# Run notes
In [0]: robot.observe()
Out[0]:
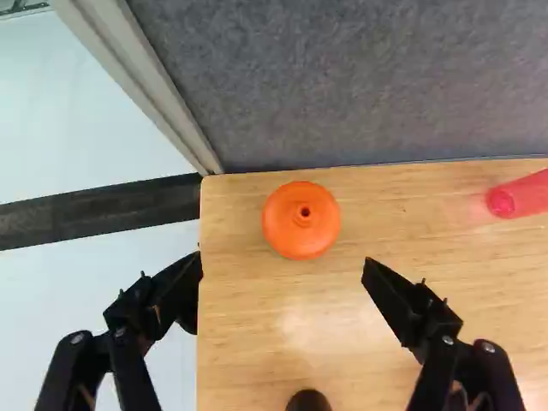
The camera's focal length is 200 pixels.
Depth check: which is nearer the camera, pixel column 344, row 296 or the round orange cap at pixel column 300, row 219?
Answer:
round orange cap at pixel column 300, row 219
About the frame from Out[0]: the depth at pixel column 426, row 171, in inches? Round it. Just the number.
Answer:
16
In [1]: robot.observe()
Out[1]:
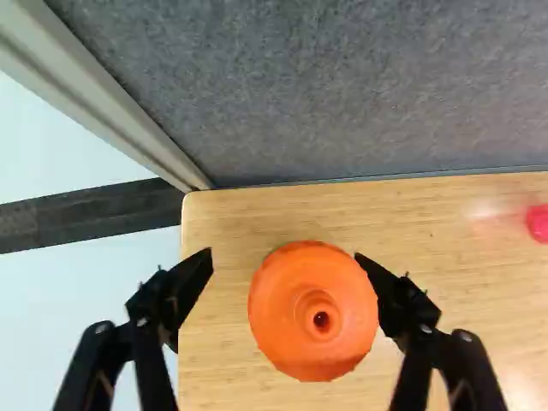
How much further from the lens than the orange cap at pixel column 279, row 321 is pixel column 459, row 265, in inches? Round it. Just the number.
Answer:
8
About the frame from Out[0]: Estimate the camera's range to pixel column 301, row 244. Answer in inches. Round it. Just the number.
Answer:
6
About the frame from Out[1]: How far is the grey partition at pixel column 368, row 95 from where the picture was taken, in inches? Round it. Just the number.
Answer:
7
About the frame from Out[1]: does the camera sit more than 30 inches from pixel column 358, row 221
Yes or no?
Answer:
No
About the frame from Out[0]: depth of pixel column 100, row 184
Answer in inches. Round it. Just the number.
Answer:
43
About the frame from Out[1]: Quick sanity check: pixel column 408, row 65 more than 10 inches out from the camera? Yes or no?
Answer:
No
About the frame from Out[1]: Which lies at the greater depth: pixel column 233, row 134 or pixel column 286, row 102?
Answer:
pixel column 233, row 134
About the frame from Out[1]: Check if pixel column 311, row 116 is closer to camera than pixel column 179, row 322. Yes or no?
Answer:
No
